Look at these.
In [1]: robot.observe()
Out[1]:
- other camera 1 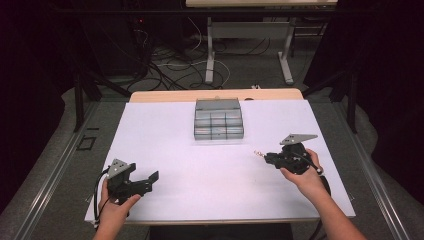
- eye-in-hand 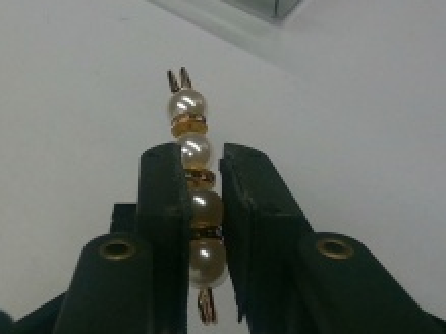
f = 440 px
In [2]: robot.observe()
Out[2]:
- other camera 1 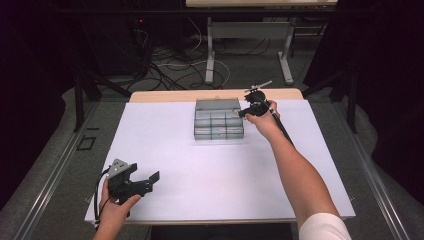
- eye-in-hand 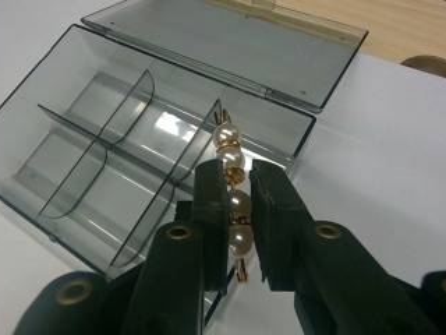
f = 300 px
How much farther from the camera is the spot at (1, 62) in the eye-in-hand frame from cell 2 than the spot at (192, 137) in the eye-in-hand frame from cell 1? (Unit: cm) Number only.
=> 15.8
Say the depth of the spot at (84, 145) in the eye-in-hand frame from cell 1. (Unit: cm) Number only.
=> 21.1
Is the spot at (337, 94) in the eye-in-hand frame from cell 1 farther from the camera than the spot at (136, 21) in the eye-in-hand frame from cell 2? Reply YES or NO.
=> NO
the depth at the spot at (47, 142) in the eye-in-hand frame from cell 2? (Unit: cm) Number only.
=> 22.6
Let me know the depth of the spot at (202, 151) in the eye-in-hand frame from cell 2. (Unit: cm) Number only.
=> 20.2
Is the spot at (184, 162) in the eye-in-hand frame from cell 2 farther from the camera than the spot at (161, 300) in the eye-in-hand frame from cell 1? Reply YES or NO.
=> YES
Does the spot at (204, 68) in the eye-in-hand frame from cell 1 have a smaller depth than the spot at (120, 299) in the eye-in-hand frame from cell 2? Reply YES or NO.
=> NO
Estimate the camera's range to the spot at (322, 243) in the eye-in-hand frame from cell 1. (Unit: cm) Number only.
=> 7.5
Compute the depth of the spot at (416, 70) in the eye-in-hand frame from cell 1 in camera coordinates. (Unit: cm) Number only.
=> 23.3
